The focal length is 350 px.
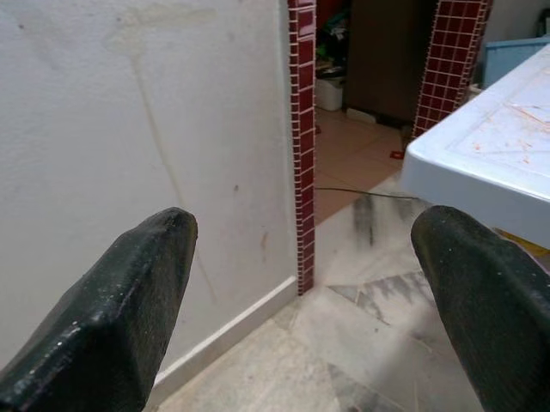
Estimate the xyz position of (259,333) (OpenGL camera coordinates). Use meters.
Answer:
(-0.045, -0.377, -0.989)

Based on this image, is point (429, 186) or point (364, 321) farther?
point (364, 321)

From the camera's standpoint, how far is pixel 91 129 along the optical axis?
520 millimetres

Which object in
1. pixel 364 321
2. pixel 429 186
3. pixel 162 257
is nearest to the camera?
pixel 162 257

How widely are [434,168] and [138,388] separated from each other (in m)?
0.313

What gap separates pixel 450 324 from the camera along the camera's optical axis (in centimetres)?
8.2

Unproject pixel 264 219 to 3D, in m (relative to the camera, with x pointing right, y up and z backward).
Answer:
(-0.027, -0.045, -0.862)

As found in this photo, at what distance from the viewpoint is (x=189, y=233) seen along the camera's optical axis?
9.7 cm

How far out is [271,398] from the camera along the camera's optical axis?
0.851m

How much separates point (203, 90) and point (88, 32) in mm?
195

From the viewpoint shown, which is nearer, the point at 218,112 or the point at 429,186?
the point at 429,186

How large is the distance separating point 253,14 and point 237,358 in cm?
82.2

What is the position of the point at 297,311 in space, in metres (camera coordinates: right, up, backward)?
(0.068, -0.329, -1.039)

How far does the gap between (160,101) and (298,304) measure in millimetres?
729

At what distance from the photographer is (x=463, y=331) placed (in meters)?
0.077

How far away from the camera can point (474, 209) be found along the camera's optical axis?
307 millimetres

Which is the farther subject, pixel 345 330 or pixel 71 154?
pixel 345 330

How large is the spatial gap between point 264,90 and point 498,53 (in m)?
1.024

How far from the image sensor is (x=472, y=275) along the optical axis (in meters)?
0.073

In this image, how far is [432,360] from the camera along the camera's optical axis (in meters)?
0.893

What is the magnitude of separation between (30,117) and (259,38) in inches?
15.76

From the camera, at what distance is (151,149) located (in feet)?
1.954

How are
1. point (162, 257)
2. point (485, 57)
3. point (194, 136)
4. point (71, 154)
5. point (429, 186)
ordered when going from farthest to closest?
point (485, 57)
point (194, 136)
point (71, 154)
point (429, 186)
point (162, 257)
